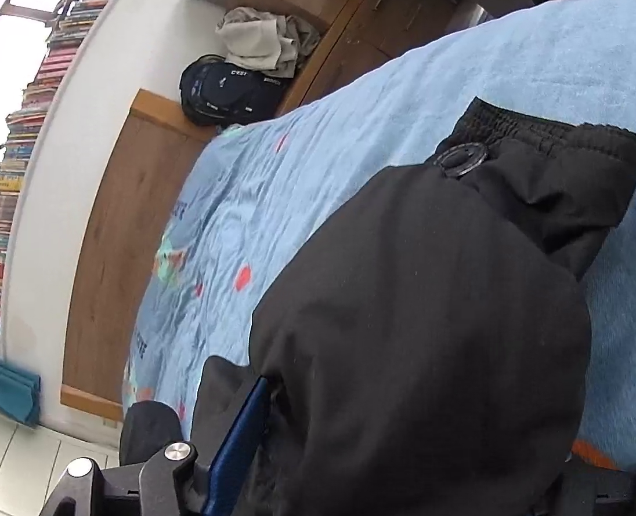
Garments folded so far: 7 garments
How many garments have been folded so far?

So far, 7 garments have been folded.

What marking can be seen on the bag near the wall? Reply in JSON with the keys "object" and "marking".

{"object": "bag", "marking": "small light-coloured lettering"}

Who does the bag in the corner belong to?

Can't tell from the photo.

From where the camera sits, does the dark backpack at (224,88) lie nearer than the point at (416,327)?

No

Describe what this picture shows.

A gripper is at a piece of black fabric clothing lying on a bed with a blue patterned cover, with a wooden headboard, a bag and a row of books in the background.

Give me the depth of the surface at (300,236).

It's roughly 12.8in from the lens.

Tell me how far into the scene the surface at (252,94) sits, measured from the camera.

The surface at (252,94) sits about 50.1in away.

